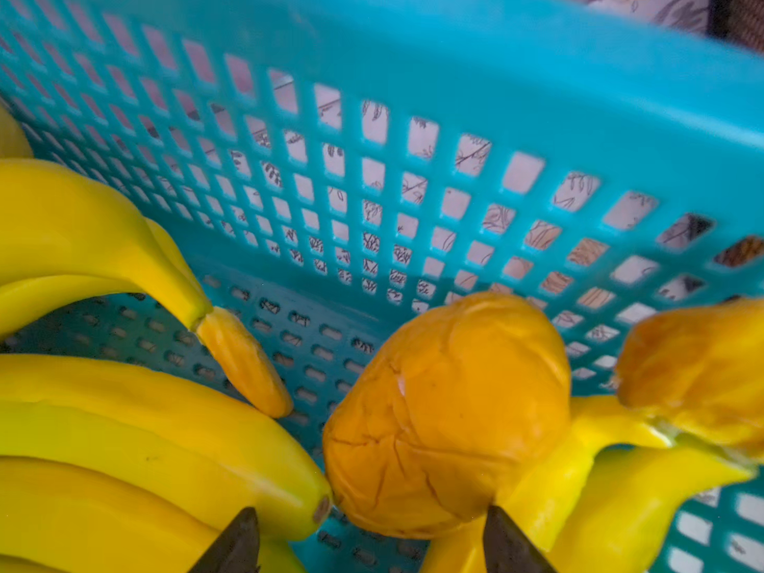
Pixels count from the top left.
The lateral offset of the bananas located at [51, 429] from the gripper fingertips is 9 centimeters to the left.
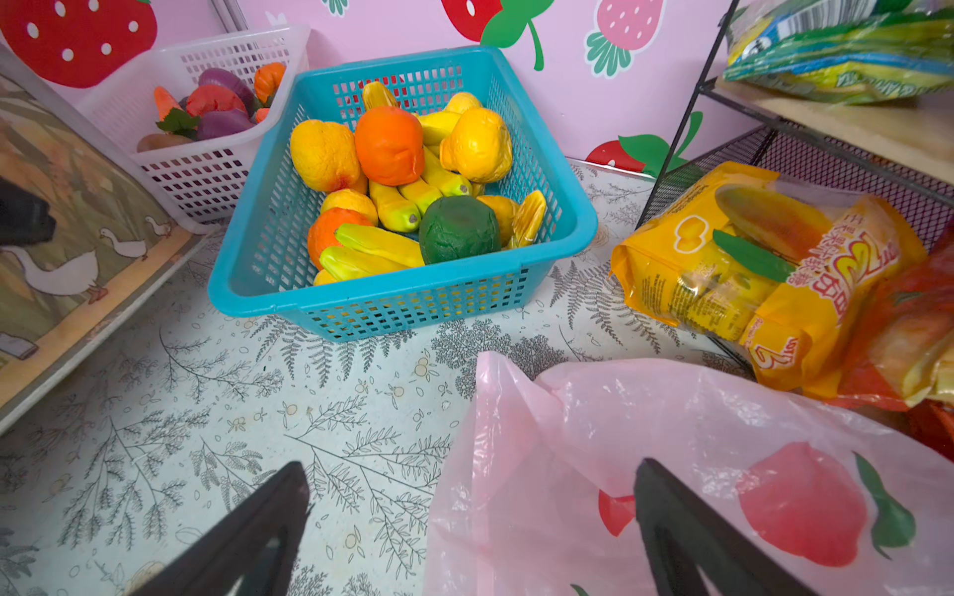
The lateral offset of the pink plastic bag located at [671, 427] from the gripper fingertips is 11 centimeters to the right.
